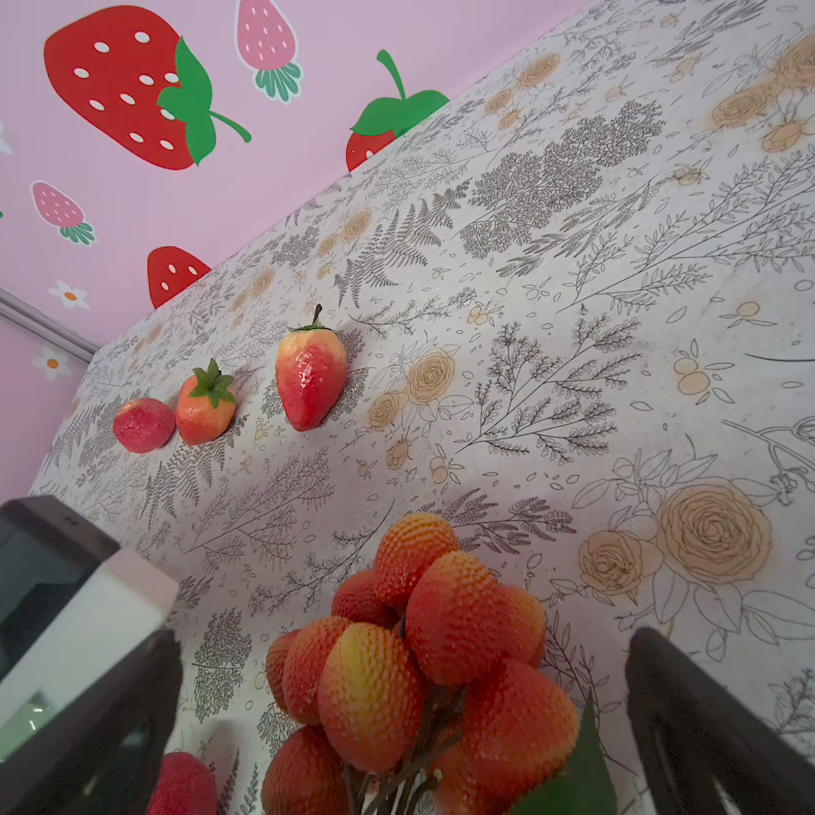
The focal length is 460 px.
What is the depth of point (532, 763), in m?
0.137
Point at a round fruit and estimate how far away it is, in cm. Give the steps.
Location: (454, 606)
Edge pixels: (405, 620), (504, 616)
Apparent size = √((504 − 405)² + (620 − 616)²) = 99 px
Physical size ≈ 3.3 cm
Depth = focal length × physical size / apparent size = 460 × 3.3 / 99 = 15.3 cm
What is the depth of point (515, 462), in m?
0.250
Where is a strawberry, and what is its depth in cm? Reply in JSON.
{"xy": [123, 69], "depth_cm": 52.2}
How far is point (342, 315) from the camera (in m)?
0.422
